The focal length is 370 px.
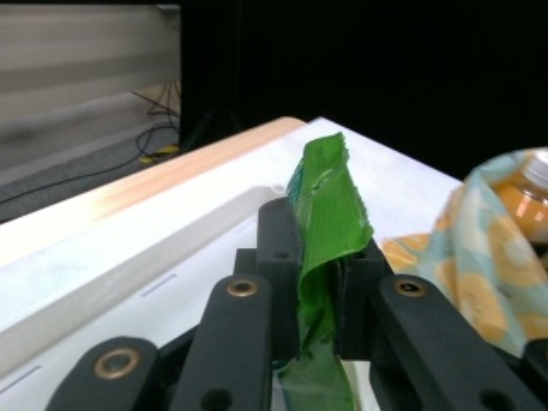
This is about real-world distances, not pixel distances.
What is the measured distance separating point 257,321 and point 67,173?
1633 millimetres

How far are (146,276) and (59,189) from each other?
1287 mm

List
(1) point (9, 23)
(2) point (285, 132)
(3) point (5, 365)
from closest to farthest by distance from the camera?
1. (3) point (5, 365)
2. (2) point (285, 132)
3. (1) point (9, 23)

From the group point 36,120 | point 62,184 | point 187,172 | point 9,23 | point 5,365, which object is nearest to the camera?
point 5,365

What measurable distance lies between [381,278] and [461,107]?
1.217 m

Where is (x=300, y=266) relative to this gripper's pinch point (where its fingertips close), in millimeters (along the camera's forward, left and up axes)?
(-30, 3, -7)

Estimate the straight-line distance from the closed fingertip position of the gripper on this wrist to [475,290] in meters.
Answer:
0.169

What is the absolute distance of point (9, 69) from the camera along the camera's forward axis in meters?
1.233

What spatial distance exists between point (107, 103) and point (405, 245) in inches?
78.34

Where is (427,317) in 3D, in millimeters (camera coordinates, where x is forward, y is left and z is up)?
(65, -27, -20)

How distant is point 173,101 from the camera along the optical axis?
2004 mm

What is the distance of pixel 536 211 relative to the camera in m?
0.262

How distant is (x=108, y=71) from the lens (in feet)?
5.028

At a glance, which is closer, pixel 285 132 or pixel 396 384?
pixel 396 384

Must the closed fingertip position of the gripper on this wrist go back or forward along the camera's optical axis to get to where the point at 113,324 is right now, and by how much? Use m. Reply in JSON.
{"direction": "forward", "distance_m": 0.162}

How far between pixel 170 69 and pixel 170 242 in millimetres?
1685

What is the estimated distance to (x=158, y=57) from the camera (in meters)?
1.701

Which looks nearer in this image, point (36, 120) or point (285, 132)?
point (285, 132)

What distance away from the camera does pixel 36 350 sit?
245mm

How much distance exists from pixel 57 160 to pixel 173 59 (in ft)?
2.347

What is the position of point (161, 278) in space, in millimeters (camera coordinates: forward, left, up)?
(317, 96, -63)

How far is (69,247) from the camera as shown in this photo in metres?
0.325

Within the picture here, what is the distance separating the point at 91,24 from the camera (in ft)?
4.554

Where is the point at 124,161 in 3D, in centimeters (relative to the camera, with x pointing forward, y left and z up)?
(160.8, 65.6, 19.1)

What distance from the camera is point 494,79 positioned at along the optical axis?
1055 millimetres

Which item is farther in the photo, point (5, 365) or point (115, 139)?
point (115, 139)

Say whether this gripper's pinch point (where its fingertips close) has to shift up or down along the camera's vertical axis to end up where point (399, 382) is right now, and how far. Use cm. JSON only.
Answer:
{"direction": "down", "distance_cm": 2.7}
